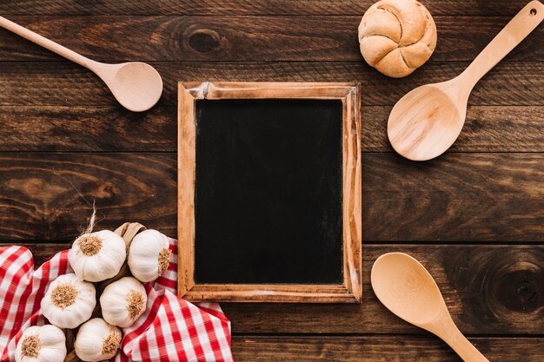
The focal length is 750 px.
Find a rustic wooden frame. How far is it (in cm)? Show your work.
Location: (348, 188)
Opposite edges: (264, 82), (280, 301)
Span in the image = √((280 − 264)² + (301 − 82)²) = 220 px
Actual span ≈ 22.2 cm
Depth = focal length × actual span ÷ span in the image = 750 × 22.2 ÷ 220 = 75.7 cm
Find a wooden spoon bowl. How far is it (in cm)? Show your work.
Location: (426, 121)
Opposite edges: (395, 150), (454, 95)
Span in the image = √((454 − 395)² + (150 − 95)²) = 81 px
Actual span ≈ 8.3 cm
Depth = focal length × actual span ÷ span in the image = 750 × 8.3 ÷ 81 = 76.9 cm
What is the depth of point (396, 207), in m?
0.78
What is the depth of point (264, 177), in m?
0.76
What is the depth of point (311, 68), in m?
0.78
